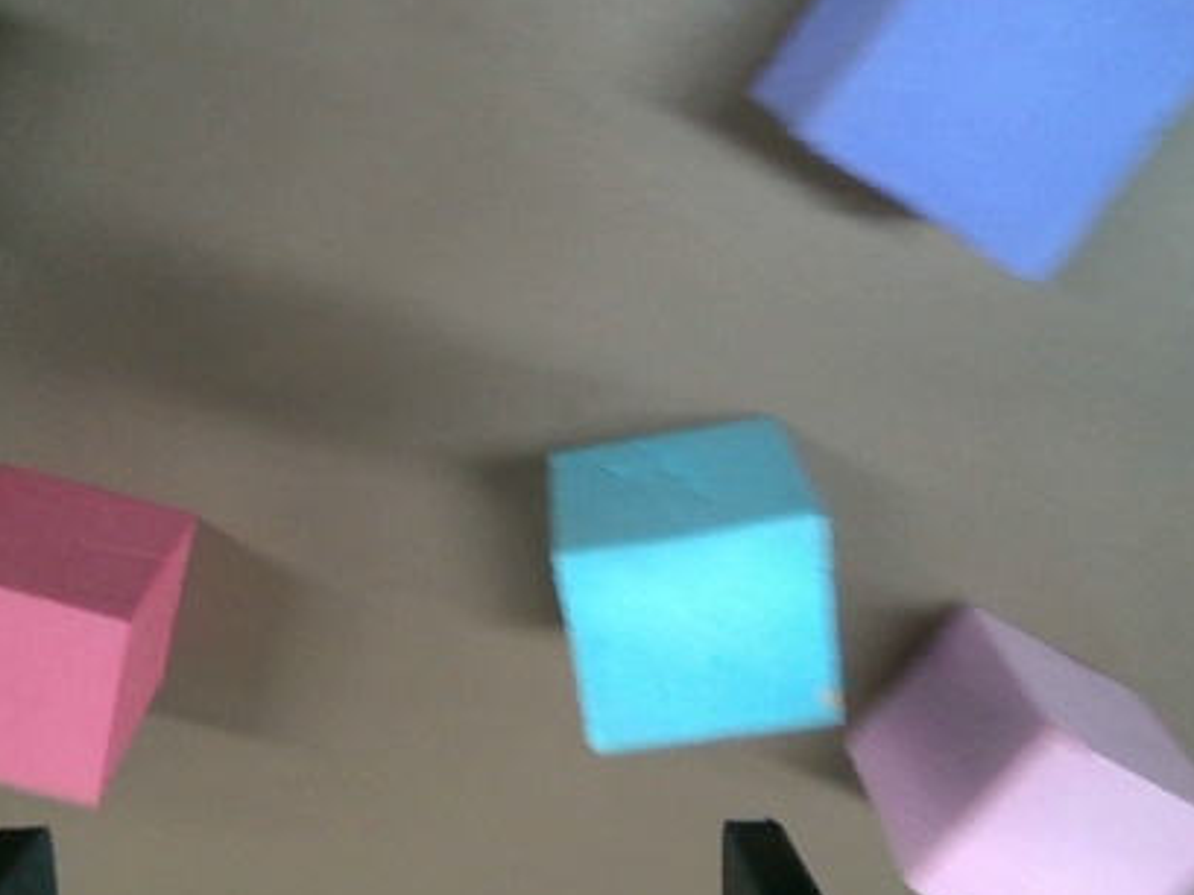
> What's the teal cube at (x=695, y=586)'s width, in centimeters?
About 6.3 centimeters, judging by the image.
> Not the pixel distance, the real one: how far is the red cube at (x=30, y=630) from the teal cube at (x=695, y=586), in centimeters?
I get 15.9 centimeters.
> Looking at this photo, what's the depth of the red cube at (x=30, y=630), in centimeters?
The camera is 27.3 centimeters from the red cube at (x=30, y=630).
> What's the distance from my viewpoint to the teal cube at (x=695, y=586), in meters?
The depth is 0.261 meters.
